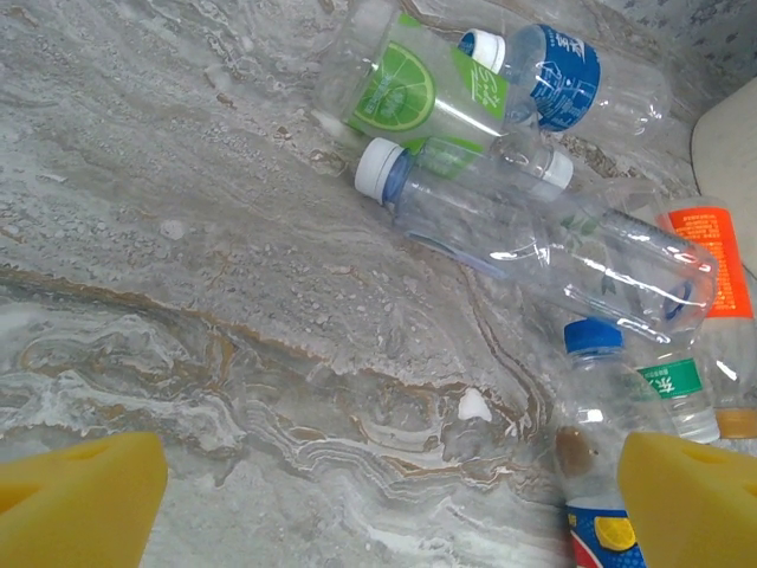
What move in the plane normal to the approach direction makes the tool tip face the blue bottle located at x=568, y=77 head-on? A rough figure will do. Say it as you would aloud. Right one hundred fourteen millimetres and up sixty-four millimetres
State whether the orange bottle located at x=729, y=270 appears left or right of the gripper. Right
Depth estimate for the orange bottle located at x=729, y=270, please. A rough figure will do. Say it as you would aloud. Two hundred ninety-six millimetres
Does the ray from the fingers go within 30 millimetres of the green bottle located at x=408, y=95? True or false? False
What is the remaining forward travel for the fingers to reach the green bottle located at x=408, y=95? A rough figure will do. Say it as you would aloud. One hundred eighty-six millimetres
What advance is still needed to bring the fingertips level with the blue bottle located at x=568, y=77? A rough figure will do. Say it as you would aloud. Two hundred fifty-seven millimetres
